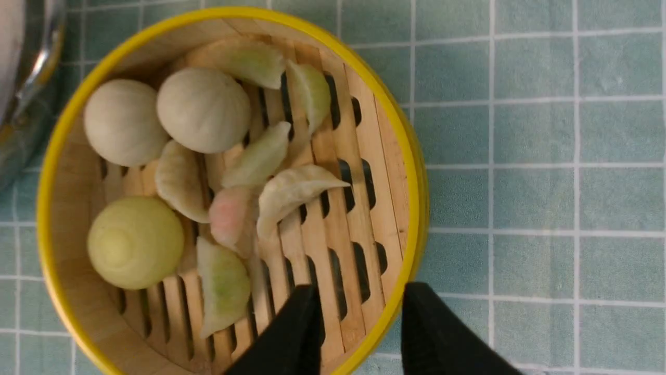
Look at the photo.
Locate the steamer with one point. Don't guess: give unknown if it isn't shown.

(x=419, y=198)

The point at (x=420, y=300) — depth? Answer in a sentence.

The point at (x=420, y=300) sits about 10.3 cm away.

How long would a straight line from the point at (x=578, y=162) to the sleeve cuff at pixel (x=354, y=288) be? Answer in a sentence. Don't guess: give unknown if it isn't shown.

unknown

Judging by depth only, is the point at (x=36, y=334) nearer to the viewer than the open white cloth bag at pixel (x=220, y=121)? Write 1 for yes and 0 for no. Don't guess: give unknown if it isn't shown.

unknown

What's the distance to the point at (x=386, y=49) from the camera position? Tell me briefly.

Depth: 29.5 cm.

